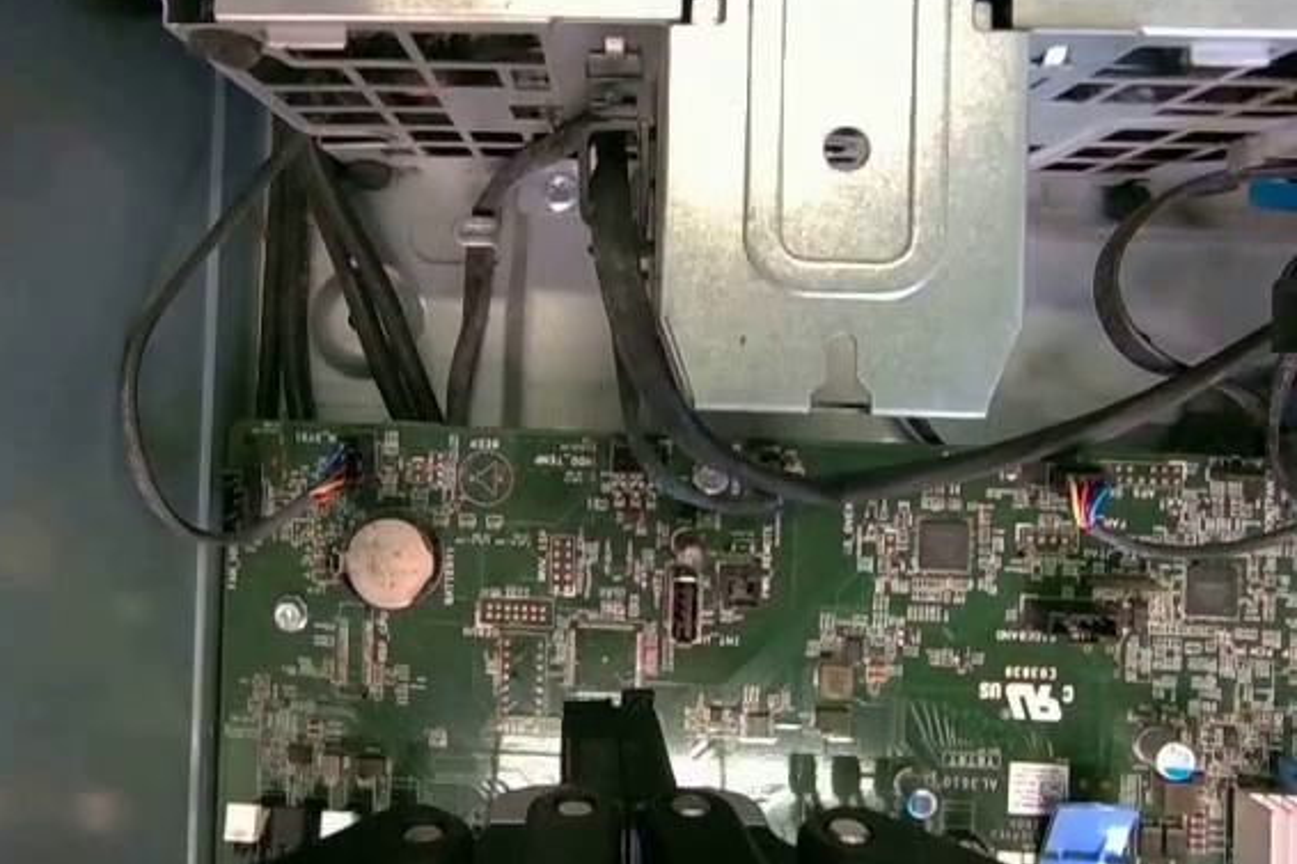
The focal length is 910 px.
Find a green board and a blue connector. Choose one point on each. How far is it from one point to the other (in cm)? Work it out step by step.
Green board: pixel (942, 645), depth ≈ 20.0 cm
Blue connector: pixel (1085, 858), depth ≈ 19.4 cm
Offset in the image plane ≈ 5.3 cm
Depth offset = 20.0 − 19.4 = 0.6 cm
Straight-line distance = √(offset in the image plane² + depth offset²) = √(5.3² + 0.6²) = 5.3 cm
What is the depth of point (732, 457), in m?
0.152
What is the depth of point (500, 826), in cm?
10.5
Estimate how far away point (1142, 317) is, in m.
0.212
